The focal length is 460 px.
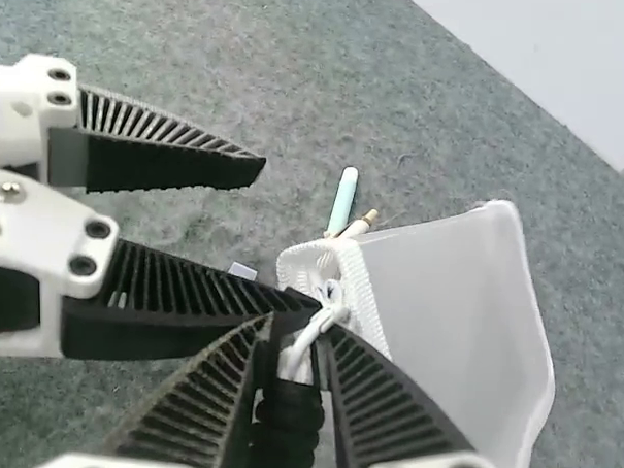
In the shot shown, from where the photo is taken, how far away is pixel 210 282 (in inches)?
5.50

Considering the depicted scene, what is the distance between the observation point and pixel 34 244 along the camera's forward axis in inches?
4.14

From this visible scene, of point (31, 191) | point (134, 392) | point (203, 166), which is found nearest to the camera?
point (31, 191)

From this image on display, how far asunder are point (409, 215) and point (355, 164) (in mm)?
55

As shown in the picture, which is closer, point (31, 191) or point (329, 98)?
point (31, 191)

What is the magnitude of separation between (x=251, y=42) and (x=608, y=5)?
1.085 feet

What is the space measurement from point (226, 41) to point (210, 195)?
0.448ft

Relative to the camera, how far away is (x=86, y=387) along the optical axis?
0.785 ft

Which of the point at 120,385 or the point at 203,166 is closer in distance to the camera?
the point at 203,166

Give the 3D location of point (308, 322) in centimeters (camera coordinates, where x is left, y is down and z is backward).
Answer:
(0.1, 2.7, -14.2)

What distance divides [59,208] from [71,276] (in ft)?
0.058

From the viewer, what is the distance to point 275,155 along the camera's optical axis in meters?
0.326

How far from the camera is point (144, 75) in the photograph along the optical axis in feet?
1.083

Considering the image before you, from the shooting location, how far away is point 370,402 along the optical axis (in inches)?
3.66

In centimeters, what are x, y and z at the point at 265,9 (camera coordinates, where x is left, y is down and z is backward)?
(3.8, -18.5, -38.6)

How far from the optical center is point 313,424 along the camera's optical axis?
11.8cm

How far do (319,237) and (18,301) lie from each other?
8.27 inches

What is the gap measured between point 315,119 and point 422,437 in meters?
0.293

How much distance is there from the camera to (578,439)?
0.921 ft

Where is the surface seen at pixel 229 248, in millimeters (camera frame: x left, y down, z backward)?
(51, 9, -287)

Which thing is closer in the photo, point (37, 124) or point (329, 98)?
point (37, 124)

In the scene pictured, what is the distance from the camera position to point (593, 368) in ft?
1.011

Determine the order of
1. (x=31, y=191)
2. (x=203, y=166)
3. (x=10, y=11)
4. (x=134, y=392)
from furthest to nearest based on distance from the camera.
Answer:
1. (x=10, y=11)
2. (x=134, y=392)
3. (x=203, y=166)
4. (x=31, y=191)
